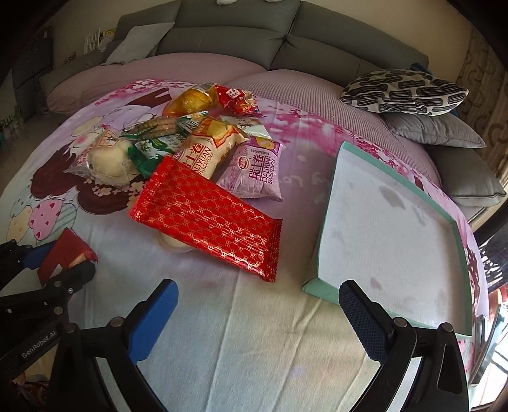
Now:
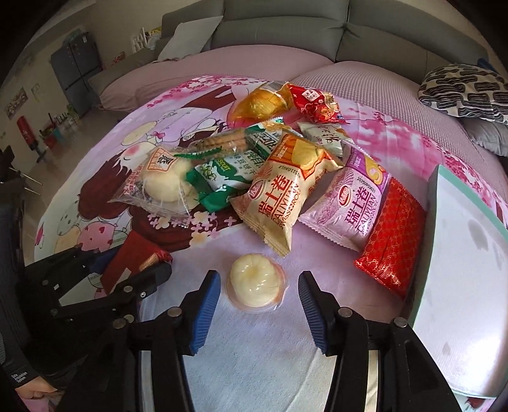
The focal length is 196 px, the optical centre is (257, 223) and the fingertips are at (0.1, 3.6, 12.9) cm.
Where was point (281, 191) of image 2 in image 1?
[197, 154]
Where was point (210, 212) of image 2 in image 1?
[144, 179]
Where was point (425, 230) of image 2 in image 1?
[328, 189]
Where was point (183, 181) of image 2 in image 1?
[125, 155]
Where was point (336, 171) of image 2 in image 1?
[238, 146]
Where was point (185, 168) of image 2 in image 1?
[127, 145]
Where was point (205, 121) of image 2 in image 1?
[144, 116]
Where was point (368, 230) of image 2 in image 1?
[271, 179]
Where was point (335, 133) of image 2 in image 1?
[249, 122]
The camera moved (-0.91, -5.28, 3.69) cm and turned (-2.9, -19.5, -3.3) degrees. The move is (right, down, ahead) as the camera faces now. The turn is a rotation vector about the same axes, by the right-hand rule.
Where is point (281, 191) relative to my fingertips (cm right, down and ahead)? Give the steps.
Same point in image 1: (197, 154)
Lens distortion: too large to triangulate
Depth ≈ 13.6 cm
Right of the camera = (x - centre x) × depth / focal length = (281 - 257) × 13.6 / 196 = 1.7 cm
Down from the camera = (y - centre y) × depth / focal length = (191 - 223) × 13.6 / 196 = -2.2 cm
Offset = (right, down, depth) - fingertips = (1.7, -2.2, 13.6) - (0.1, 3.6, 12.9) = (1.6, -5.8, 0.7) cm
Between the fingers? no
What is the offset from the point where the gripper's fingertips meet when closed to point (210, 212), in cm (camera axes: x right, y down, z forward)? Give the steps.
Same point in image 1: (144, 179)
Lens distortion: too large to triangulate
Depth ≈ 16.8 cm
Right of the camera ≈ -4.2 cm
Down from the camera ≈ -1.0 cm
Offset = (right, down, depth) - fingertips = (-4.2, -1.0, 16.8) - (0.1, 3.6, 12.9) = (-4.3, -4.6, 3.9) cm
Between the fingers? no
